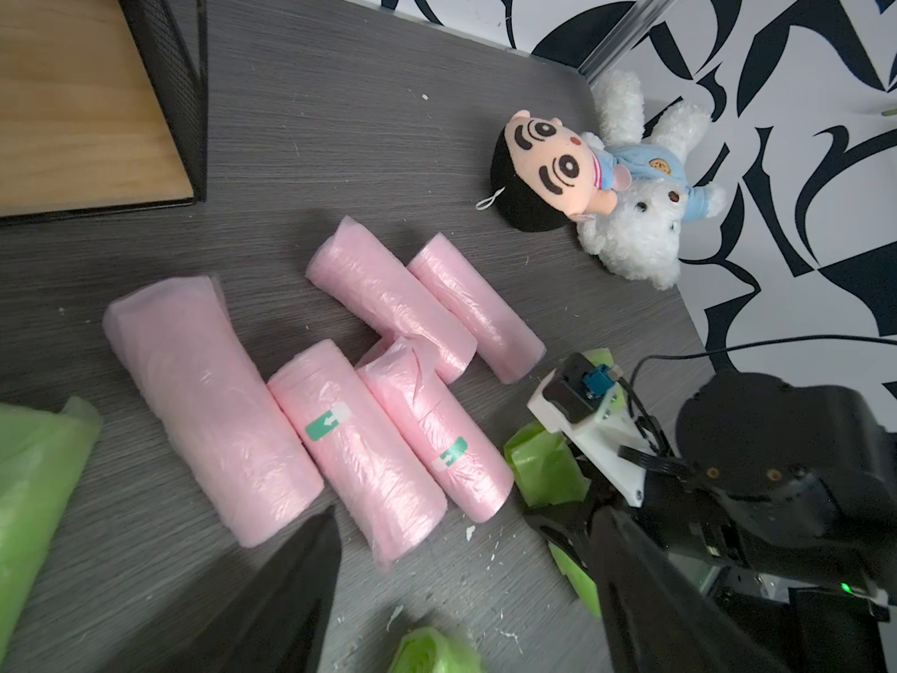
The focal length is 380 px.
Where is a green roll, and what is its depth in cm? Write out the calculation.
Position in the image: (428, 653)
Edge pixels: (397, 650), (473, 650)
Apparent size = 473 - 397 = 76 px
Real size: about 4.9 cm
Depth = focal length * real size / apparent size = 380 * 4.9 / 76 = 24.5 cm
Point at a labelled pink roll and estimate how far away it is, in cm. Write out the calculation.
Position in the image: (181, 354)
Edge pixels: (148, 286), (279, 529)
Apparent size = sqrt((279 - 148)^2 + (529 - 286)^2) = 276 px
Real size: about 13.8 cm
Depth = focal length * real size / apparent size = 380 * 13.8 / 276 = 19.0 cm
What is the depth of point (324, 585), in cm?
8.7
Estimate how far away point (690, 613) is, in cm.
6.5
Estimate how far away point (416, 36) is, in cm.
46.0
